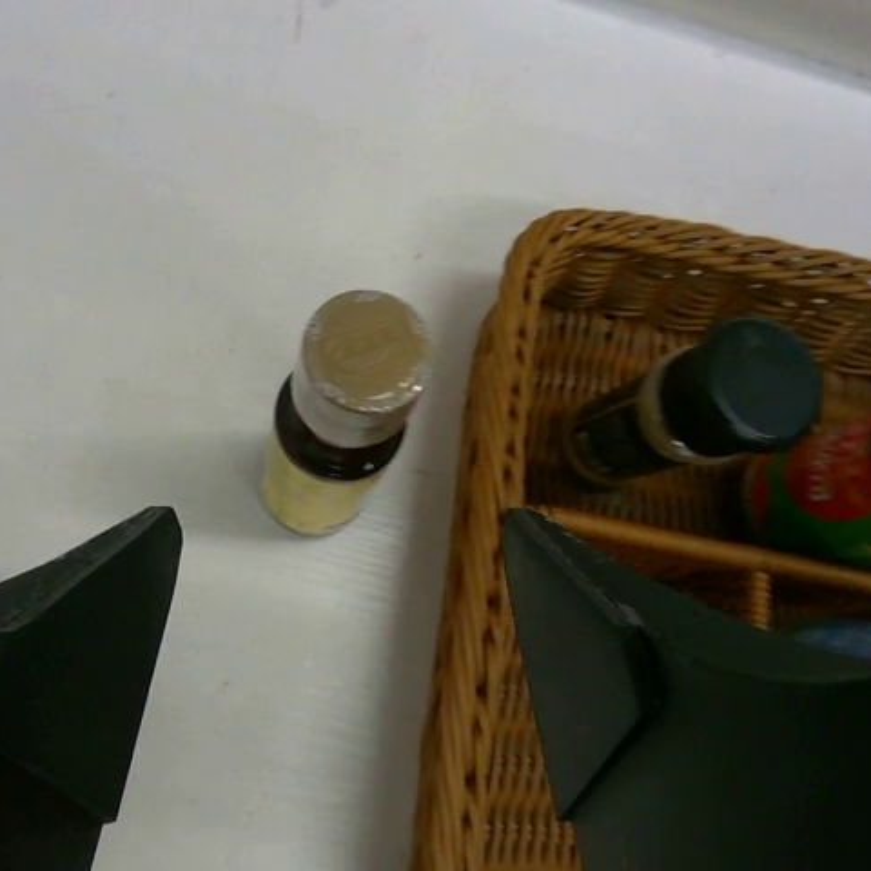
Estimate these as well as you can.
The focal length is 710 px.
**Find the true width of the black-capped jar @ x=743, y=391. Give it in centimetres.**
3.7 centimetres wide.

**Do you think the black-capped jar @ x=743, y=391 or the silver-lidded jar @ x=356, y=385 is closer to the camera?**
Looks like the silver-lidded jar.

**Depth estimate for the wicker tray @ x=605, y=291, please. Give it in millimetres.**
That's 305 millimetres.

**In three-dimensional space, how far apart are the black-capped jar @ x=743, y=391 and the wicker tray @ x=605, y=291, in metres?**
~0.114 metres

